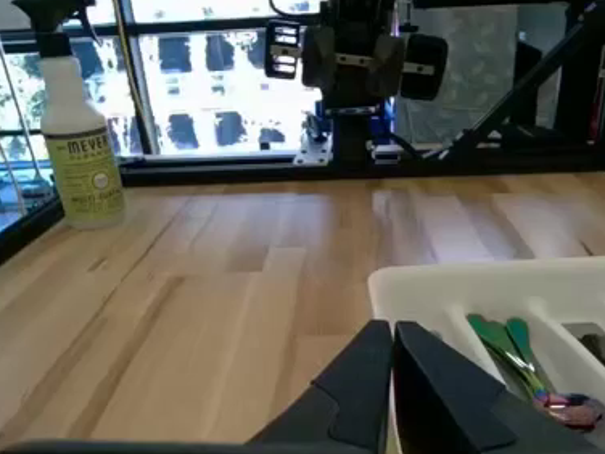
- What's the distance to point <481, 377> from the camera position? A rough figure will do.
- 74 millimetres
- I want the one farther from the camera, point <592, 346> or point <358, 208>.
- point <358, 208>
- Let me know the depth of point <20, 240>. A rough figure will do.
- 618 millimetres
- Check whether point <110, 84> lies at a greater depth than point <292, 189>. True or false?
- true
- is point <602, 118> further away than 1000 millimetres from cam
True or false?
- false
